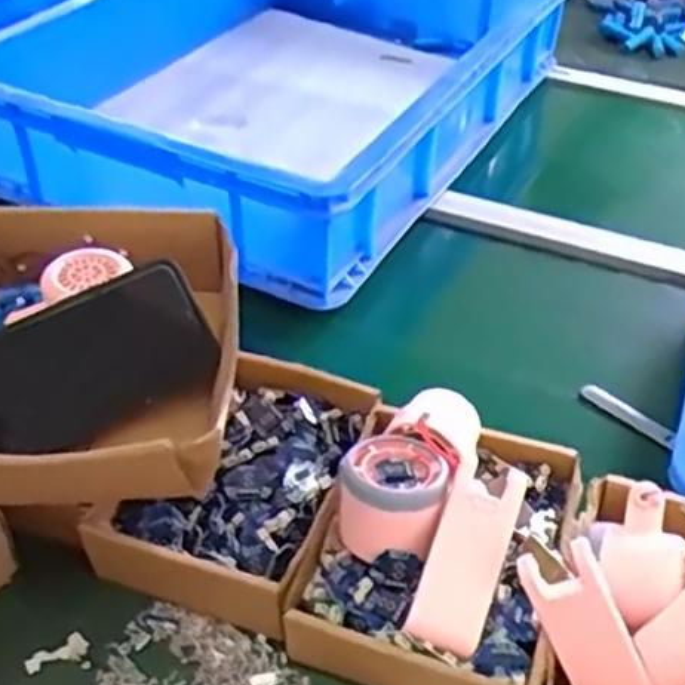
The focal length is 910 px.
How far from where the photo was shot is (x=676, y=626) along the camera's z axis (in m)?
0.478

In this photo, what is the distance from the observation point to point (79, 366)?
1.911 feet

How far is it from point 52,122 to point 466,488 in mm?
462

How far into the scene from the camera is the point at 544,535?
53.7 centimetres

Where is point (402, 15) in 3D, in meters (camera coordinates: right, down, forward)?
(0.075, -0.405, 1.132)

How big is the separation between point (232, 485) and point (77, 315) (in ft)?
0.466

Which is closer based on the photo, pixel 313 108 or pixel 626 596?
pixel 626 596

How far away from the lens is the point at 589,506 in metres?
0.540

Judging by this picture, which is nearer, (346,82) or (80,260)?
(80,260)

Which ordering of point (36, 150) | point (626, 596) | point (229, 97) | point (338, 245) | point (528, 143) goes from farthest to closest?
point (528, 143) → point (229, 97) → point (36, 150) → point (338, 245) → point (626, 596)

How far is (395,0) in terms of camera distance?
3.696 ft

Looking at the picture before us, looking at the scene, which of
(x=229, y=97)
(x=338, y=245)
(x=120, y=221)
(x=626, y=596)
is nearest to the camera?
(x=626, y=596)

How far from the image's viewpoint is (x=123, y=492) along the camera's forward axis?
1.723 ft

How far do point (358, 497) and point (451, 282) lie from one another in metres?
0.490

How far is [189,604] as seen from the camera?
1.751 ft

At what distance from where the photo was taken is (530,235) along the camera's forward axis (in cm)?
86.7

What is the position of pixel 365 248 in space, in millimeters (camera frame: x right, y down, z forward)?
(20, -80, 777)

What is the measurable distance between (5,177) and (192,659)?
1.691 ft

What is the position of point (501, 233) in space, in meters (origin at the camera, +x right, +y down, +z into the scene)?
(0.153, -0.105, 0.873)

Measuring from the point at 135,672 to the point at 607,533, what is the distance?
0.278 m

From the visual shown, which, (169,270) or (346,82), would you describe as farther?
(346,82)

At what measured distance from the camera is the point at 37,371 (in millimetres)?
571

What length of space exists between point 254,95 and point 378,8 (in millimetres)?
275
